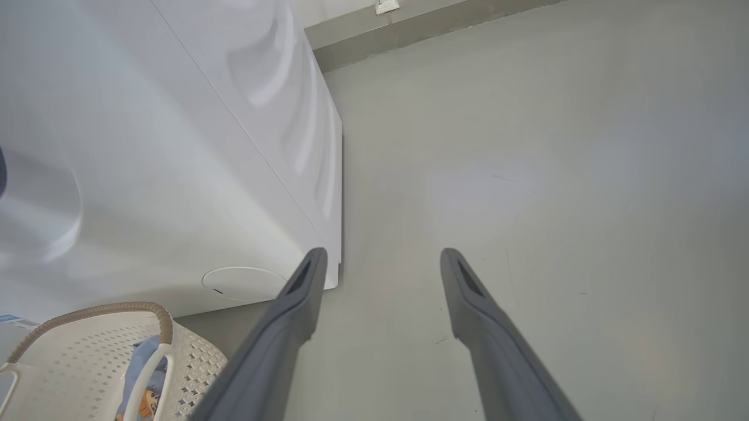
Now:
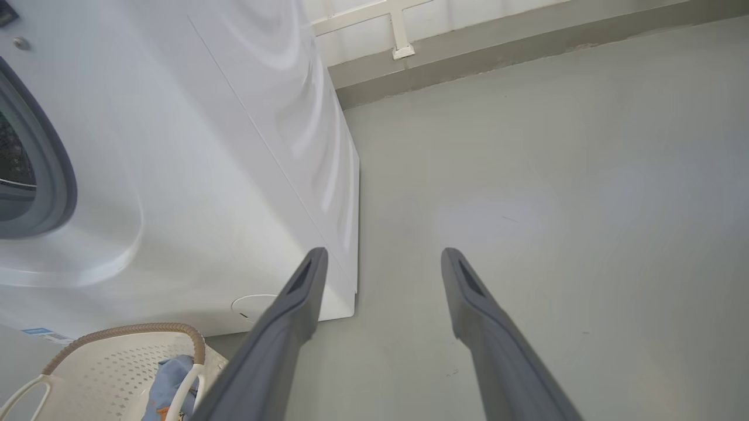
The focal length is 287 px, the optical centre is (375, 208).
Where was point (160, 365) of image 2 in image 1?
[135, 347]
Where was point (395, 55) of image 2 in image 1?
[379, 9]
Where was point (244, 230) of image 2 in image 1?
[197, 193]
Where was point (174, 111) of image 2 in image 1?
[80, 39]
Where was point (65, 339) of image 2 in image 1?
[34, 325]
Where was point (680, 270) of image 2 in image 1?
[684, 226]
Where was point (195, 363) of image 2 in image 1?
[161, 343]
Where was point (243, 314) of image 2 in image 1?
[217, 290]
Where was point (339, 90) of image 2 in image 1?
[317, 50]
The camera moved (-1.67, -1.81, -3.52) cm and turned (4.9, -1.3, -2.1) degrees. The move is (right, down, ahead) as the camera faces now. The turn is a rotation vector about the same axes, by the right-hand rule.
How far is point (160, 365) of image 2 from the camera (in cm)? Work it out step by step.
Same point in image 1: (135, 347)
Lens distortion: too large to triangulate
Depth by eye ≈ 42.0 cm
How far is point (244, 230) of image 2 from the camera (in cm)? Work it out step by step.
Same point in image 1: (197, 193)
Lens distortion: small
Without the rotation = (197, 193) rotated by (-4.9, 1.3, 2.1) degrees = (206, 211)
Parallax in x = 206 - 244 = -38 px
Pixels from centre = 206 - 375 = -169 px
Depth = (focal length * move right - pixels from centre * move ahead) / parallax = (287 * (-1.67) - (-169) * (-3.52)) / (-38) = (-479.29 - 594.88) / (-38) = -1074.17 / (-38) = 28.3 cm
